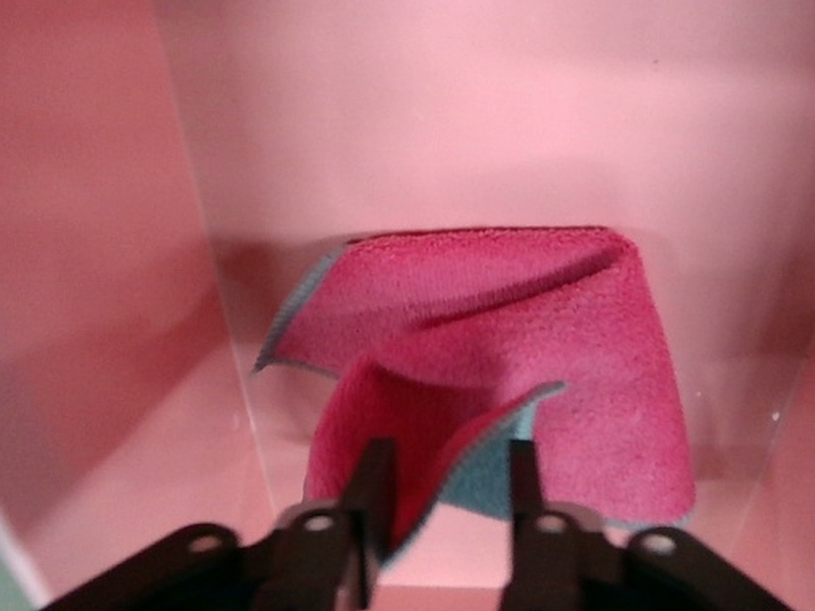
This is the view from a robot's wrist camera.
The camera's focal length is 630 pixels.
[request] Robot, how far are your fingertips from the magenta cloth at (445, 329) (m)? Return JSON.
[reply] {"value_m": 0.049}
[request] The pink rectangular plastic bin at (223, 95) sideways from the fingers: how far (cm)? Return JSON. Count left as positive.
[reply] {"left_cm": 7.0}
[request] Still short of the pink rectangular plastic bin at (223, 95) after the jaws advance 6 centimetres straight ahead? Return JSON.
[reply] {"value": false}
